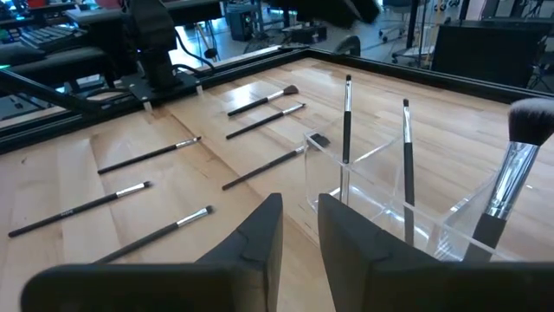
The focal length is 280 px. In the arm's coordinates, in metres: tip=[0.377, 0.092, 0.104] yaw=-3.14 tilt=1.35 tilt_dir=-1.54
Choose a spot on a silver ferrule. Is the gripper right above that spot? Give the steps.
Silver ferrule: at (522, 152)
Where the gripper would land: below the picture
Error right in the picture ≈ 0.145 m
Error up in the picture ≈ 0.071 m
Picture right, in the arm's axes = (cos(yaw), sin(yaw)) = (cos(-3.14), sin(-3.14)) = (-1.000, -0.002)
Picture up, in the arm's axes = (-sin(yaw), cos(yaw)) = (0.002, -1.000)
Move = error right * picture right + error up * picture up = 0.145 * (-1.000, -0.002) + 0.071 * (0.002, -1.000) = (-0.145, -0.071) m
Target = tip + move = (0.377, 0.092) + (-0.145, -0.071) = (0.232, 0.021) m
Length of the move = sqrt((-0.145)^2 + (-0.071)^2) = 0.161 m
Lined up (within 0.02 m)? 0.161 >= 0.02, so no
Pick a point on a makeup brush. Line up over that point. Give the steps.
Makeup brush: at (531, 111)
Where the gripper would land: below the picture
Error right in the picture ≈ 0.153 m
Error up in the picture ≈ 0.085 m
Picture right, in the arm's axes = (cos(yaw), sin(yaw)) = (cos(-3.14), sin(-3.14)) = (-1.000, -0.002)
Picture up, in the arm's axes = (-sin(yaw), cos(yaw)) = (0.002, -1.000)
Move = error right * picture right + error up * picture up = 0.153 * (-1.000, -0.002) + 0.085 * (0.002, -1.000) = (-0.153, -0.085) m
Target = tip + move = (0.377, 0.092) + (-0.153, -0.085) = (0.224, 0.007) m
Length of the move = sqrt((-0.153)^2 + (-0.085)^2) = 0.175 m
Lined up before moving (within 0.02 m)? 0.175 >= 0.02, so no
